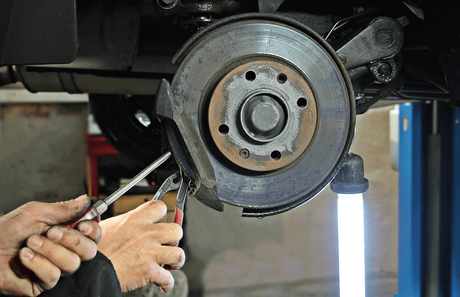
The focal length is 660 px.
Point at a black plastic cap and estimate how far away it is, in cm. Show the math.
Location: (350, 177)
Endpoints: (344, 193), (358, 155)
Size in the image = √((358 − 344)² + (193 − 155)²) = 40 px
Real size ≈ 6.5 cm
Depth = focal length × real size / size in the image = 660 × 6.5 / 40 = 107.2 cm
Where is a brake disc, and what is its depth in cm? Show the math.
Location: (267, 111)
Endpoints: (237, 17), (297, 205)
Size in the image = √((297 − 237)² + (205 − 17)²) = 197 px
Real size ≈ 28.1 cm
Depth = focal length × real size / size in the image = 660 × 28.1 / 197 = 94.1 cm
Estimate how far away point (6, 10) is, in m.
0.89
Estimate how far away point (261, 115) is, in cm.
91.5
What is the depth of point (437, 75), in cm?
126.3
